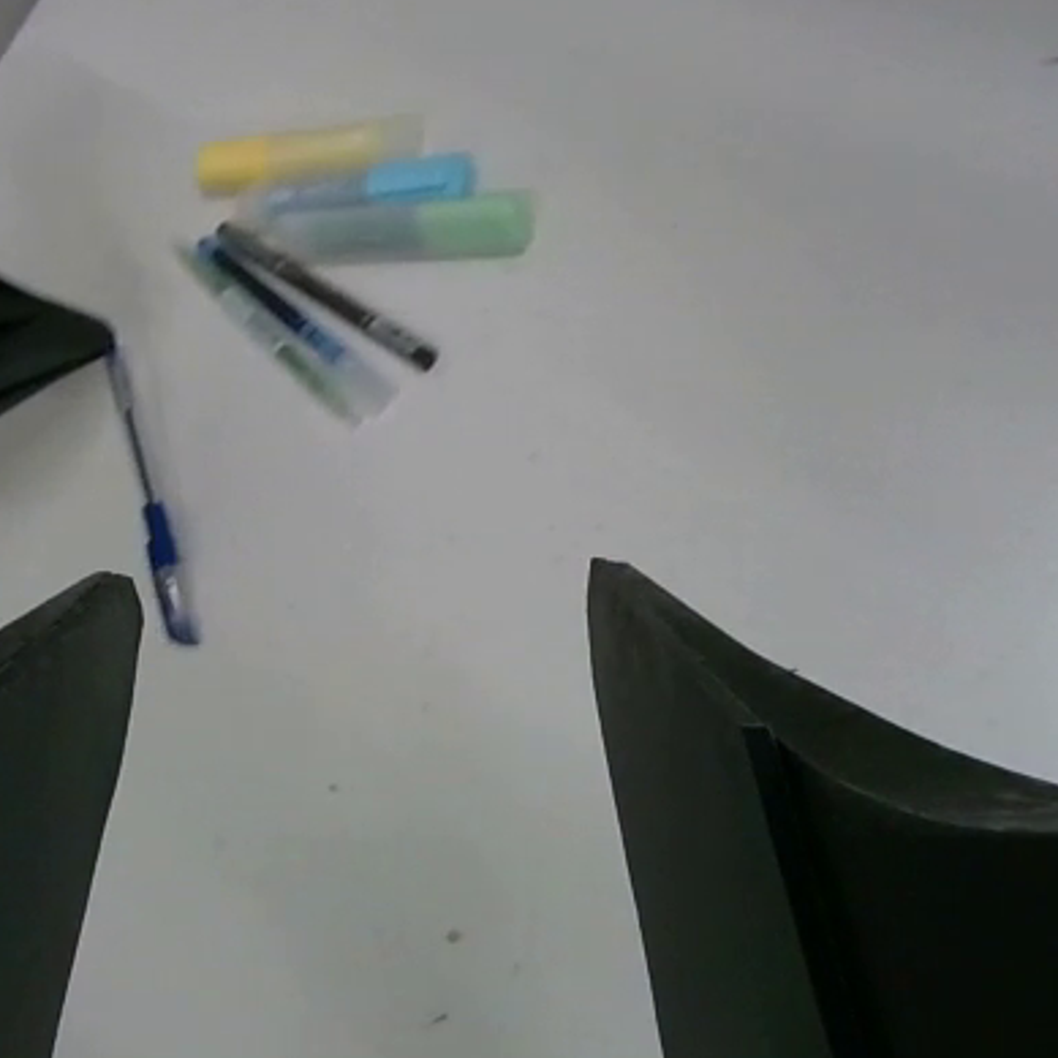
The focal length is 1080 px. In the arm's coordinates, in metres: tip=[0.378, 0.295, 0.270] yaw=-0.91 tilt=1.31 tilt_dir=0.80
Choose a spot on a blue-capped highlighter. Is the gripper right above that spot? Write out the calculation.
Blue-capped highlighter: pixel (444, 175)
Spot straight below the gripper: (725, 771)
Error right in the image: about -0.078 m
Error up in the image: about 0.240 m
Image right, in the arm's axes = (cos(yaw), sin(yaw)) = (cos(-0.91), sin(-0.91)) = (0.614, -0.790)
Image up, in the arm's axes = (-sin(yaw), cos(yaw)) = (0.790, 0.614)
Move = error right * image right + error up * image up = -0.078 * (0.614, -0.790) + 0.240 * (0.790, 0.614) = (0.142, 0.209) m
New position = tip + move = (0.378, 0.295) + (0.142, 0.209) = (0.520, 0.504) m
Length of the move = sqrt(0.142^2 + 0.209^2) = 0.253 m
Lined up (within 0.02 m)? 0.253 >= 0.02, so no
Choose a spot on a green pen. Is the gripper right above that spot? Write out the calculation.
Green pen: pixel (246, 311)
Spot straight below the gripper: (725, 771)
Error right in the image: about -0.188 m
Error up in the image: about 0.214 m
Image right, in the arm's axes = (cos(yaw), sin(yaw)) = (cos(-0.91), sin(-0.91)) = (0.614, -0.790)
Image up, in the arm's axes = (-sin(yaw), cos(yaw)) = (0.790, 0.614)
Move = error right * image right + error up * image up = -0.188 * (0.614, -0.790) + 0.214 * (0.790, 0.614) = (0.054, 0.280) m
New position = tip + move = (0.378, 0.295) + (0.054, 0.280) = (0.432, 0.575) m
Length of the move = sqrt(0.054^2 + 0.280^2) = 0.285 m
Lined up (within 0.02 m)? 0.285 >= 0.02, so no
